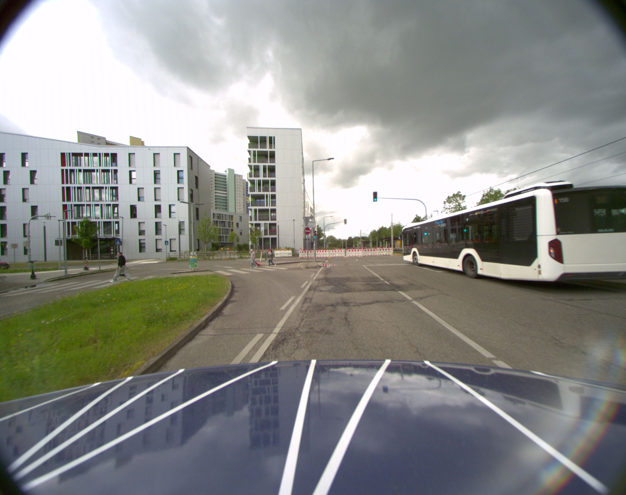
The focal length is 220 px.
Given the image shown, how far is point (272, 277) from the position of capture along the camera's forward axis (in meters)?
13.0

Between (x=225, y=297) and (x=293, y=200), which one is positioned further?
(x=293, y=200)

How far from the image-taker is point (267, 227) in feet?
140

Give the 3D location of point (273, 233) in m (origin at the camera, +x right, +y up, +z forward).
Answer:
(-7.98, 3.13, 42.99)

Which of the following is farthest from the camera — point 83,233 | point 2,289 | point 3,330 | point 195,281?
point 83,233

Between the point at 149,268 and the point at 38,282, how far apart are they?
794 cm

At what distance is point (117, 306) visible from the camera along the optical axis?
19.4ft

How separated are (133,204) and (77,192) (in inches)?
351

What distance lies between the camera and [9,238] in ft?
115

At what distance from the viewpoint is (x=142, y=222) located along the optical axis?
36.1 meters

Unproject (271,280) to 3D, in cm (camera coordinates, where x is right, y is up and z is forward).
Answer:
(-223, -162, 1155)

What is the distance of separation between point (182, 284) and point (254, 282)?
10.2 ft

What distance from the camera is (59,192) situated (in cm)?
3525

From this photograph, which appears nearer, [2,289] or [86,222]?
[2,289]

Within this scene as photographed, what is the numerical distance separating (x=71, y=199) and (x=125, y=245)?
11.1 meters

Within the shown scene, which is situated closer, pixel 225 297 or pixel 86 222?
pixel 225 297

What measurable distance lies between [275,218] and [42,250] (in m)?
37.3

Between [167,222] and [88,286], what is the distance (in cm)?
2692

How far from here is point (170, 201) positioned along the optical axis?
118ft

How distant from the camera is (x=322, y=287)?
29.9 feet

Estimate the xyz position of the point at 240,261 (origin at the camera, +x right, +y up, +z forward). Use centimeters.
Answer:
(-932, -150, 2776)

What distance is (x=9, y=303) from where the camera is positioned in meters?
8.29

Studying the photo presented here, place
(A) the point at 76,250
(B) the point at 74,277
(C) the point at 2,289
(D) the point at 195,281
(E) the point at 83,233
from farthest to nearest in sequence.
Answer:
(A) the point at 76,250
(E) the point at 83,233
(B) the point at 74,277
(C) the point at 2,289
(D) the point at 195,281
